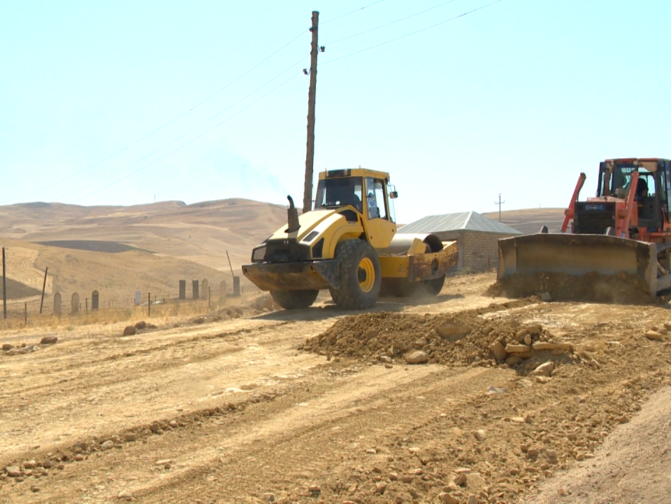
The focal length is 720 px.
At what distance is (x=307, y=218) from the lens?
15235 mm

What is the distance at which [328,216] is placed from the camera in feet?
49.6

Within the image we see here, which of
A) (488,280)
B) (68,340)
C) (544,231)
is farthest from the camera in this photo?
(488,280)

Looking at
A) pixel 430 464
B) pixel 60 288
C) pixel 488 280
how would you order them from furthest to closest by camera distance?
pixel 60 288
pixel 488 280
pixel 430 464

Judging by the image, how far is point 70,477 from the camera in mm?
4979

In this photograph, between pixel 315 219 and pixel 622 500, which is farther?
pixel 315 219

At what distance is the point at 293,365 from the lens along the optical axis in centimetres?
883

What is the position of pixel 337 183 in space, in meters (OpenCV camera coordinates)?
(0.06, -1.52, 16.19)

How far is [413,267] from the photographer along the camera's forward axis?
16137mm

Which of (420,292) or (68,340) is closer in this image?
(68,340)

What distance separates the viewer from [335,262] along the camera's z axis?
14.4 metres

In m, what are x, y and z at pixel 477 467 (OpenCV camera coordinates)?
(0.99, 1.49, 5.02)

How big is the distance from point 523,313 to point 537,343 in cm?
426

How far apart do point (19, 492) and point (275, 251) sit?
1015 centimetres

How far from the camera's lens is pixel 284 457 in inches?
207

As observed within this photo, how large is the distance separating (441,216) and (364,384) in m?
30.2

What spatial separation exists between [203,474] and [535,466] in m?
2.30

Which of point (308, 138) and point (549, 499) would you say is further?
point (308, 138)

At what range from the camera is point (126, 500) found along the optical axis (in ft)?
14.8

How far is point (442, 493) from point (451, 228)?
94.7 feet

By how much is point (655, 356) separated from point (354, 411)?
13.3ft

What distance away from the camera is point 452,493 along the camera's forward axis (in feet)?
15.0

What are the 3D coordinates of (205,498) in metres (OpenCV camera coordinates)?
(-0.81, 1.54, 4.53)
